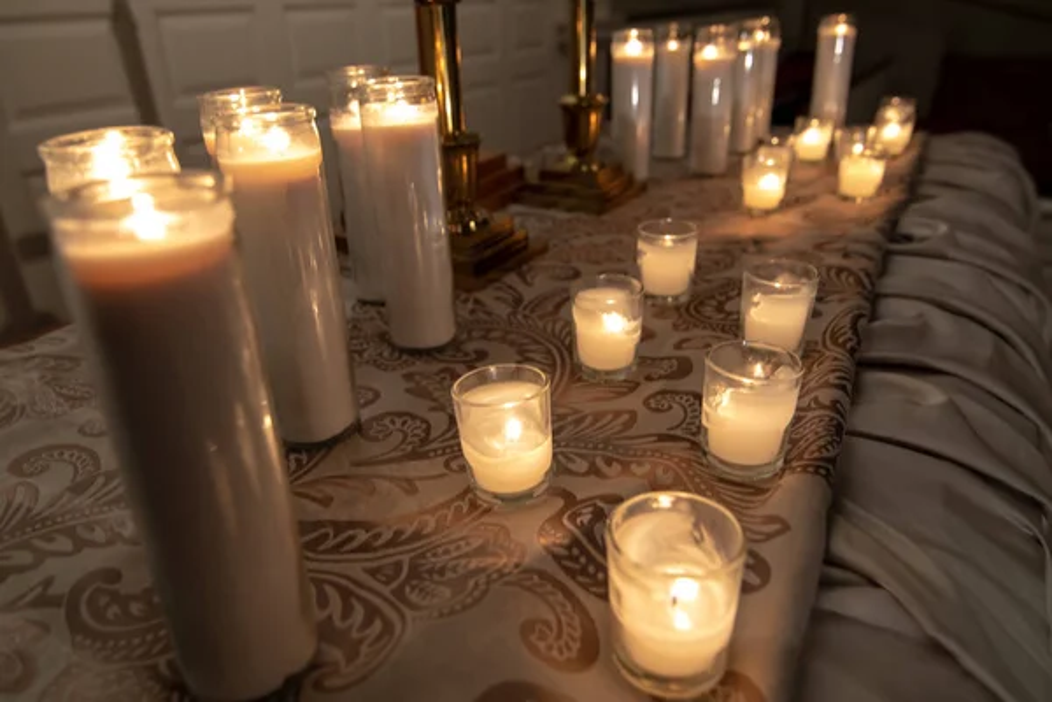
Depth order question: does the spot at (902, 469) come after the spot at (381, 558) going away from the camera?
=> Yes
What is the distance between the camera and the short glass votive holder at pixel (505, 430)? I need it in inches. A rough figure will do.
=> The camera is separated from the short glass votive holder at pixel (505, 430) by 20 inches.
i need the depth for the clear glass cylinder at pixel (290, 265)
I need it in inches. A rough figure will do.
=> Judging by eye, the clear glass cylinder at pixel (290, 265) is 21 inches from the camera.
